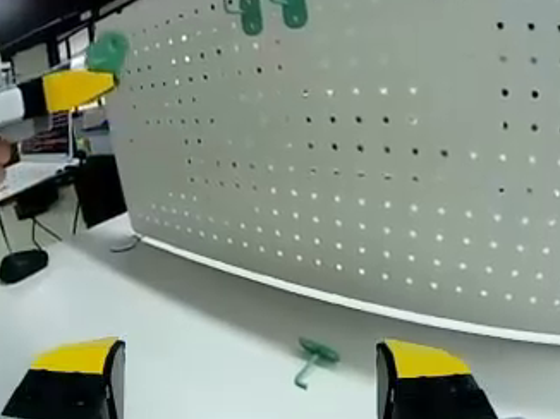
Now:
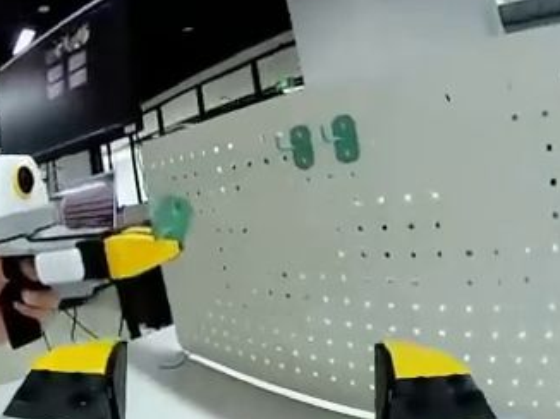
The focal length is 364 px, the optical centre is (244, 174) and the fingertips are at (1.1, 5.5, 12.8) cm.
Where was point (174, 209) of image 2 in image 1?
[111, 45]
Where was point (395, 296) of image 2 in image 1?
[346, 191]
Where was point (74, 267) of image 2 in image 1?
[15, 105]
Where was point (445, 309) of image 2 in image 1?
[396, 208]
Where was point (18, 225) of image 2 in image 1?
out of view
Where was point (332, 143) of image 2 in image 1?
[280, 6]
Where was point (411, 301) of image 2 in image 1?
[361, 197]
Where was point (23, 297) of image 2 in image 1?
out of view
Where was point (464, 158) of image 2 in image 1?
[413, 37]
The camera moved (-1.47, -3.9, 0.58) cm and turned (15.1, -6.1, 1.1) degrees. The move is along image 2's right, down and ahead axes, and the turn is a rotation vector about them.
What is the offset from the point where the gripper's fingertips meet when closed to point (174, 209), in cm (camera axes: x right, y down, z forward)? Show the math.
In image 1: (111, 45)
Lens distortion: too large to triangulate
Estimated depth: about 23.8 cm
Right of the camera = (x - centre x) * depth / focal length = (174 - 244) * 23.8 / 364 = -4.6 cm
Down from the camera = (y - centre y) * depth / focal length = (209 - 174) * 23.8 / 364 = 2.3 cm
Offset = (right, down, depth) - fingertips = (-4.6, 2.3, 23.8) - (1.1, 5.5, 12.8) = (-5.7, -3.2, 11.0) cm
Between the fingers? no
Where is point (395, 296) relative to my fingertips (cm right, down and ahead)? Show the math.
In image 1: (346, 191)
Lens distortion: too large to triangulate
Estimated depth: about 30.7 cm
Right of the camera: about 14.2 cm
Down from the camera: about 11.4 cm
Offset = (right, down, depth) - fingertips = (14.2, 11.4, 30.7) - (1.1, 5.5, 12.8) = (13.1, 5.9, 17.9) cm
Between the fingers? no
